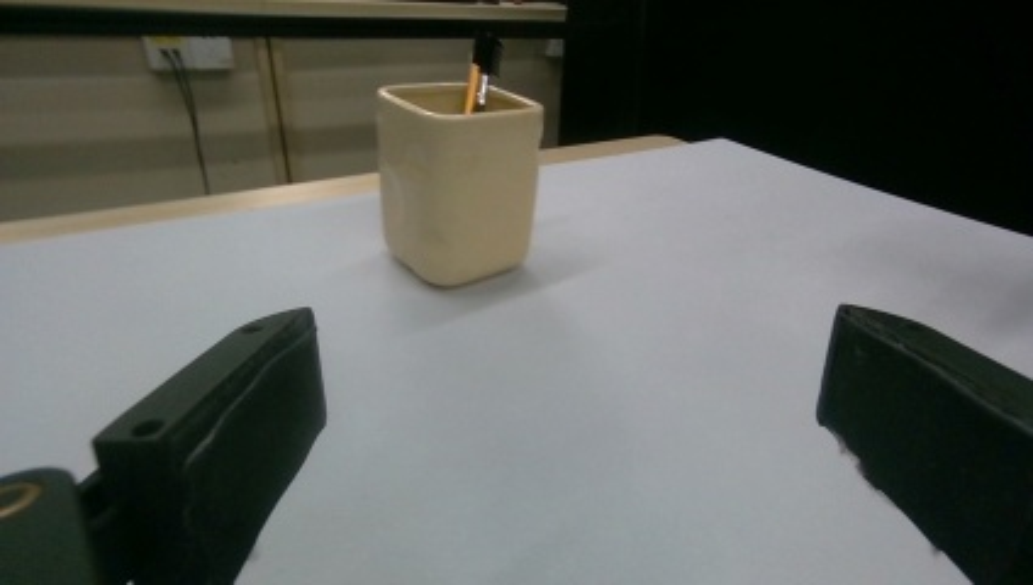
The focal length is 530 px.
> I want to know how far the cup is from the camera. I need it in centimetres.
29.5 centimetres
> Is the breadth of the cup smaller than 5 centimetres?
no
